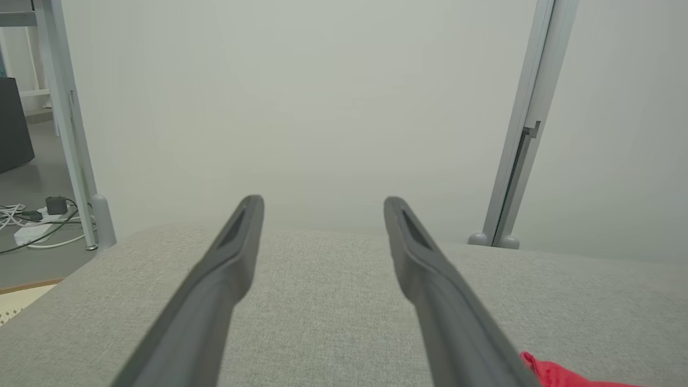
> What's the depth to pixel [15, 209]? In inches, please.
The depth is 44.5 in.
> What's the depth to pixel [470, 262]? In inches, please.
The depth is 16.2 in.
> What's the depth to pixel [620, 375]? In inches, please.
The depth is 10.0 in.
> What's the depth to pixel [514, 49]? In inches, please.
The depth is 23.7 in.
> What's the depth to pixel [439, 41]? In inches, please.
The depth is 24.0 in.
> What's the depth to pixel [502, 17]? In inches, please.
The depth is 23.0 in.
